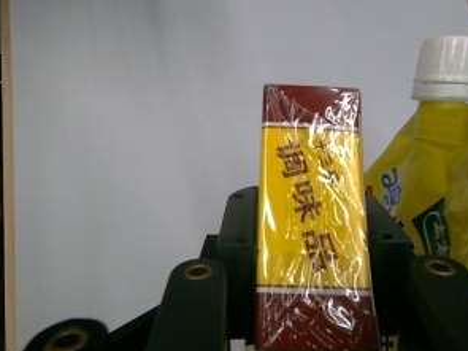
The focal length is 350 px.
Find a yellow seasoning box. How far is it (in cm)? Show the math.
Location: (316, 215)
Edges: (257, 220), (365, 220)
Apparent size = 365 - 257 = 108 px
Actual size ~ 2.5 cm
Depth = focal length * actual size / apparent size = 350 * 2.5 / 108 = 8.1 cm
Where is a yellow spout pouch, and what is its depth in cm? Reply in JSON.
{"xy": [456, 191], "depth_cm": 11.1}
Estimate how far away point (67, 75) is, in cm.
31.6
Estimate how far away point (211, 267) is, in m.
0.07
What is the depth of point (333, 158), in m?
0.09
